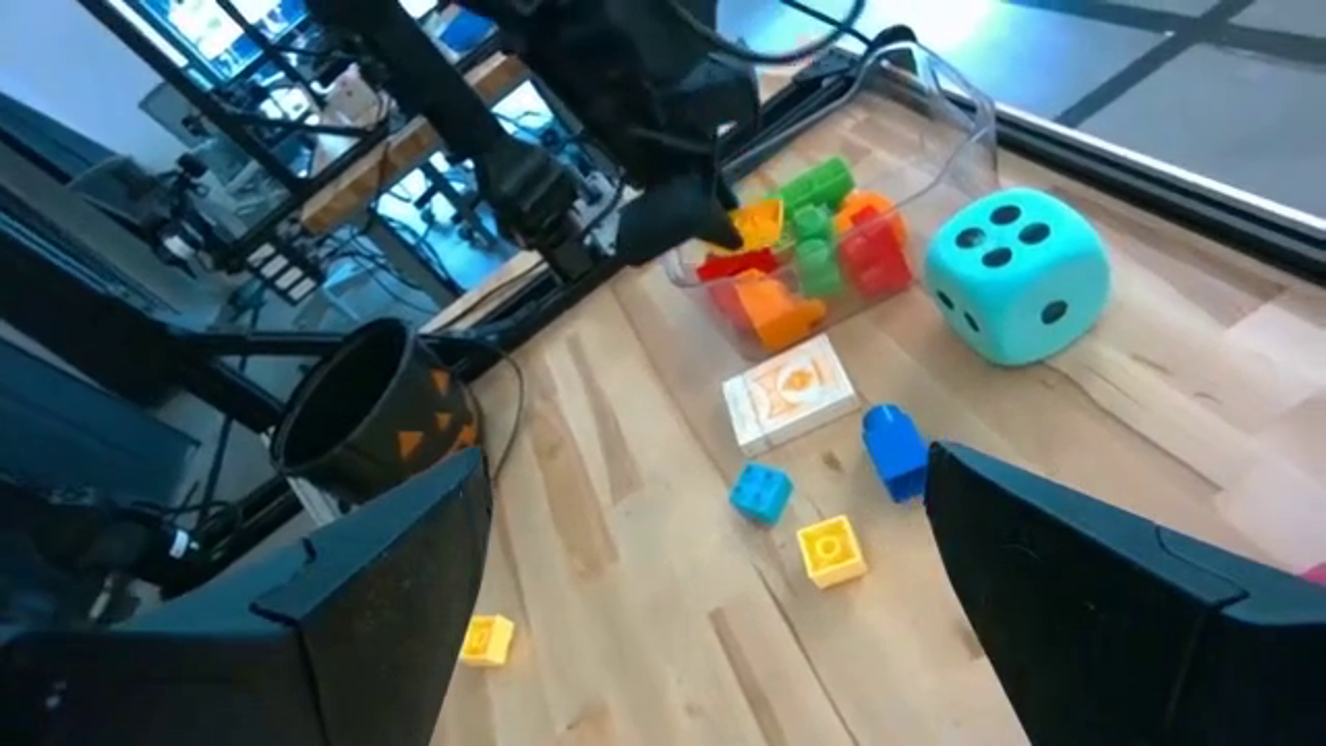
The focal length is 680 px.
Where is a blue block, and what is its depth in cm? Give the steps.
Pixel: (896, 444)
Edge pixels: (878, 407), (917, 494)
Apparent span = sqrt((917 - 878)**2 + (494 - 407)**2) = 95 px
Physical span ~ 6.0 cm
Distance = focal length * physical span / apparent span = 680 * 6.0 / 95 = 42.9 cm
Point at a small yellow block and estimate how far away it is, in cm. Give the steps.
Pixel: (831, 550)
Edge pixels: (820, 523), (840, 580)
Apparent span = sqrt((840 - 820)**2 + (580 - 523)**2) = 60 px
Physical span ~ 3.6 cm
Distance = focal length * physical span / apparent span = 680 * 3.6 / 60 = 40.8 cm
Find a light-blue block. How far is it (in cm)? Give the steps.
Pixel: (1016, 257)
Edge pixels: (973, 204), (1067, 345)
Apparent span = sqrt((1067 - 973)**2 + (345 - 204)**2) = 169 px
Physical span ~ 10.7 cm
Distance = focal length * physical span / apparent span = 680 * 10.7 / 169 = 43.1 cm
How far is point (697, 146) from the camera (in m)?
0.44
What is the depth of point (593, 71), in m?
0.39
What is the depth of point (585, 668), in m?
0.47
